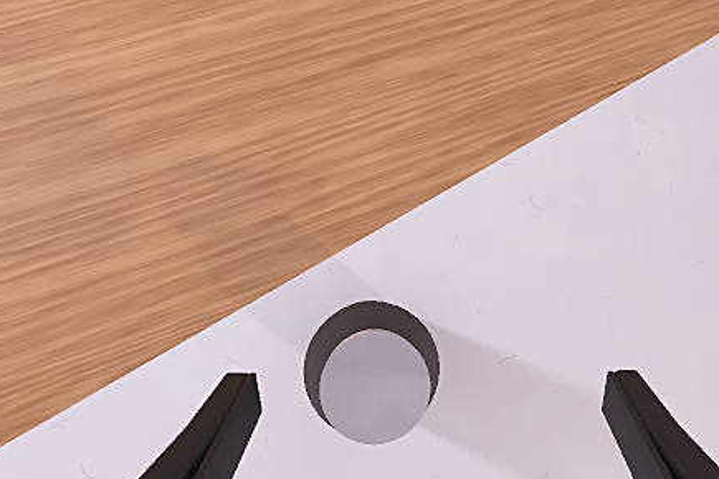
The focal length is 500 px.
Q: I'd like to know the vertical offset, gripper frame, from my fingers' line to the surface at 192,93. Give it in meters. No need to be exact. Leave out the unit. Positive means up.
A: +0.06
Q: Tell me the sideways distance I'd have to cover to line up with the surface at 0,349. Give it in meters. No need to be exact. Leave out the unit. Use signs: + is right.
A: -0.20
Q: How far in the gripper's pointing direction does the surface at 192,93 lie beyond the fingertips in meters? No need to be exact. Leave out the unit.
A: 0.16
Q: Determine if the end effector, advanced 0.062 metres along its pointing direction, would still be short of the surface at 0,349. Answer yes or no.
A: yes
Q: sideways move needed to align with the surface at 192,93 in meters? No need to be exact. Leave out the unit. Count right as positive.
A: -0.12
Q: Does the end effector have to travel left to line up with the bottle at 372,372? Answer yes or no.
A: yes
